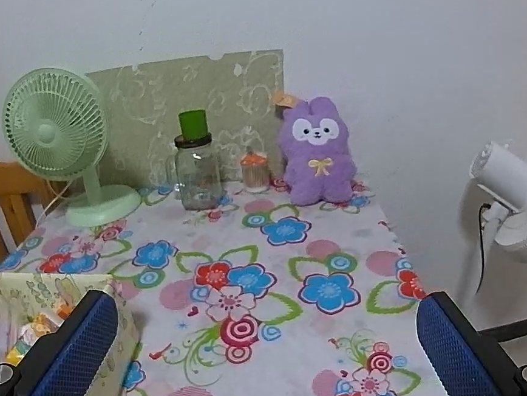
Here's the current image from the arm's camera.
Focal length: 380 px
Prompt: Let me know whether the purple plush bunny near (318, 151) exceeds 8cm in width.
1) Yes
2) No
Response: 1

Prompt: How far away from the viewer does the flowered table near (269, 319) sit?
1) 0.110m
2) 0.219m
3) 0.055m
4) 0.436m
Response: 4

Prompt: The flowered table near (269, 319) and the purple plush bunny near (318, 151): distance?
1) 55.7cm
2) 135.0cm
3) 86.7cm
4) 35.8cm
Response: 4

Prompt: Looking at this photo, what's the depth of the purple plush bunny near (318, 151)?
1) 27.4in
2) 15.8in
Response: 1

